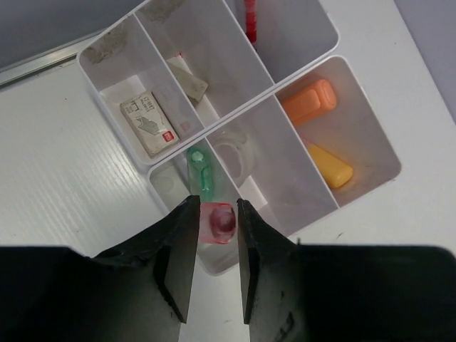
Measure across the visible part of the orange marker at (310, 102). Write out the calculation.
Real span ~ 2.2 cm
Edge pixels: (303, 89), (317, 116)
Span in the image = sqrt((317 - 303)**2 + (116 - 89)**2) = 30 px
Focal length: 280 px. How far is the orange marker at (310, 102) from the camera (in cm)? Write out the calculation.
Depth = focal length * real span / span in the image = 280 * 2.2 / 30 = 20.5 cm
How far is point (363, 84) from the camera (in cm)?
36.0
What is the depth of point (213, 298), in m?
0.276
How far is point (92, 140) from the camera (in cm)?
25.5
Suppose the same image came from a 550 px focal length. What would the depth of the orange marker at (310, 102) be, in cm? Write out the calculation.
Depth = focal length * real span / span in the image = 550 * 2.2 / 30 = 40.3 cm
